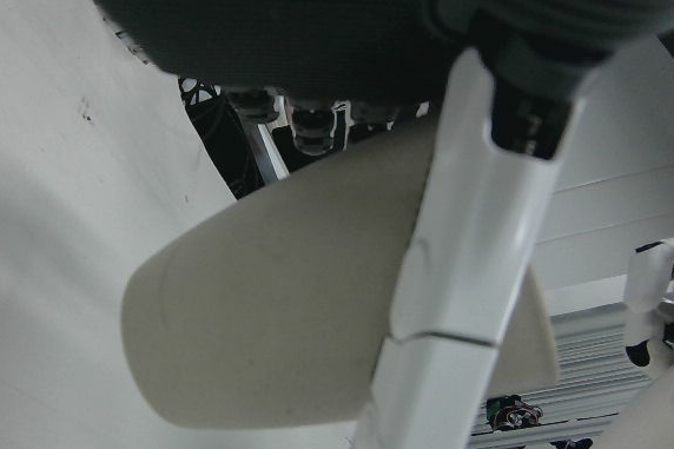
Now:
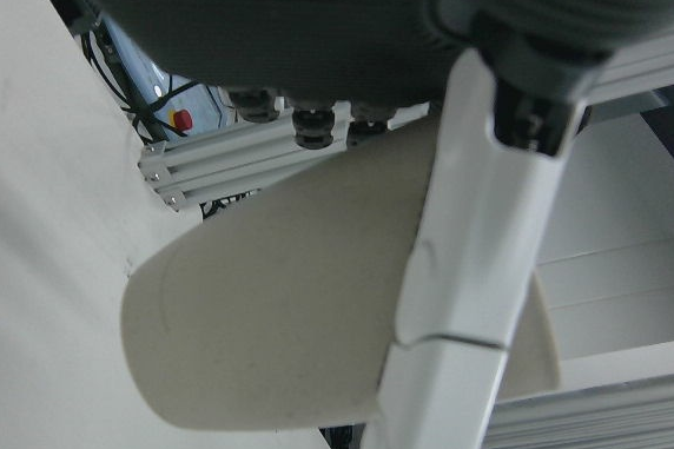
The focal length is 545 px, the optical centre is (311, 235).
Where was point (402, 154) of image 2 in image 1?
on the gripper
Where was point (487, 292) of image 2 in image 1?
moved
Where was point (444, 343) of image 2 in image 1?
moved
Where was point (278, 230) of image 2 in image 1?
moved
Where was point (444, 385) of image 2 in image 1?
moved
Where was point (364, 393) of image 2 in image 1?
moved
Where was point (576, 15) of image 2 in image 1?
on the gripper
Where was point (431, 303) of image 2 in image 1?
moved
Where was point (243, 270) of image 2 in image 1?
moved
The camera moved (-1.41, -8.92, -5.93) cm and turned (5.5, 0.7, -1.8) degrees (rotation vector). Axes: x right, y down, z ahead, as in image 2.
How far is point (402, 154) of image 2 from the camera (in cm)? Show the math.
Match in image 1: it moves with the camera, so can't triangulate
Depth by eye ≈ 11.5 cm
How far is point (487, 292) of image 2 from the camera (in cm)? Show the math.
Match in image 1: it moved, so can't triangulate
Depth by eye ≈ 8.0 cm
